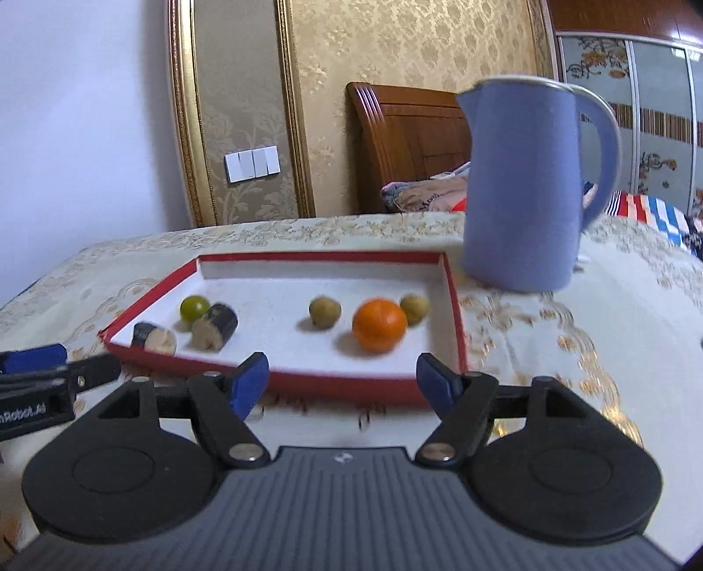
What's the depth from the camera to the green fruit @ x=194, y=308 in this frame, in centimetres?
About 30.9 cm
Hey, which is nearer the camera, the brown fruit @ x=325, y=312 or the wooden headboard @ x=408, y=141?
The brown fruit
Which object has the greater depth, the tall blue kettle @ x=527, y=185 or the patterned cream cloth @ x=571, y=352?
The tall blue kettle
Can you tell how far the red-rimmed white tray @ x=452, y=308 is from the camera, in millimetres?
About 270 mm
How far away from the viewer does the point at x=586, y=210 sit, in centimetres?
About 31.9 cm
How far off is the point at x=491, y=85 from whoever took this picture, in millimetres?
About 274 mm
